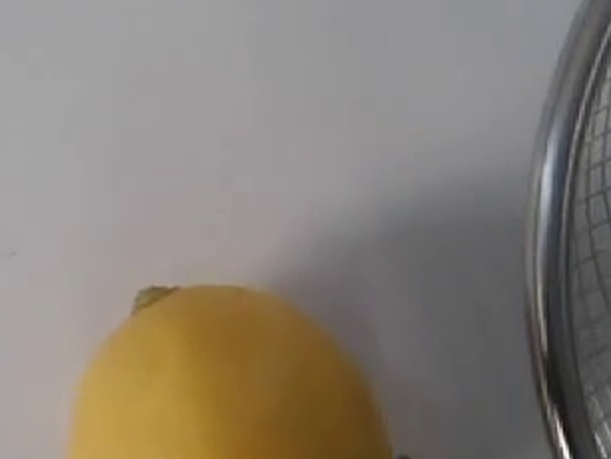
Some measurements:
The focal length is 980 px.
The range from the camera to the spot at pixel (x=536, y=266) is 0.159 meters.
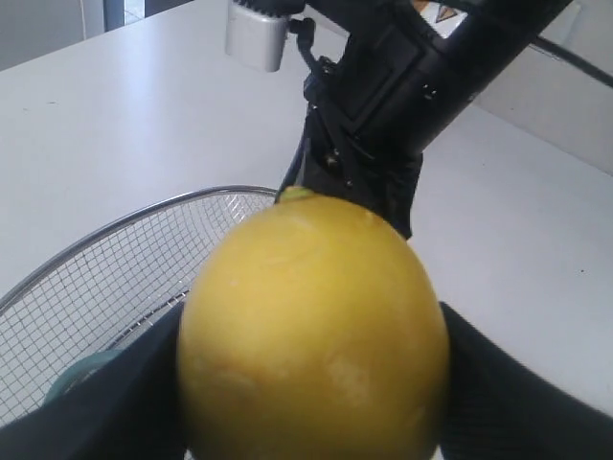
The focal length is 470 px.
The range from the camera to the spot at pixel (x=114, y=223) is 0.325 meters.
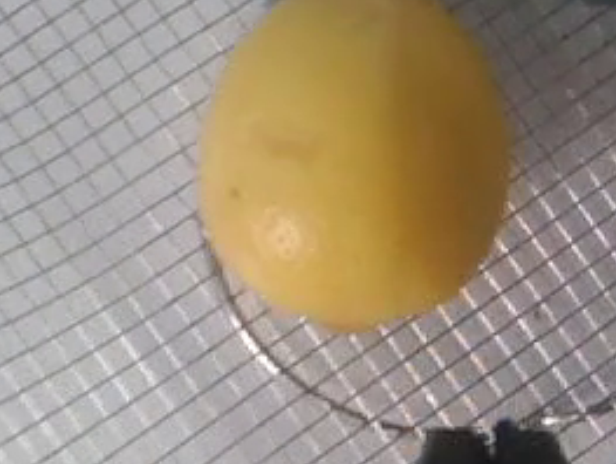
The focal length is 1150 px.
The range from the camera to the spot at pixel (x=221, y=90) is 0.205 meters.
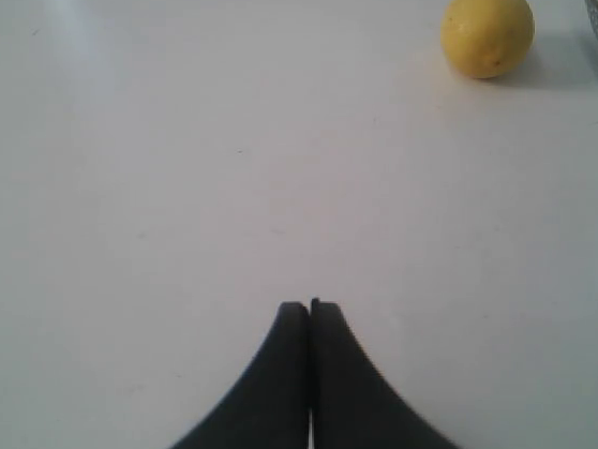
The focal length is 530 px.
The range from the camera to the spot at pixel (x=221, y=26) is 0.416 meters.
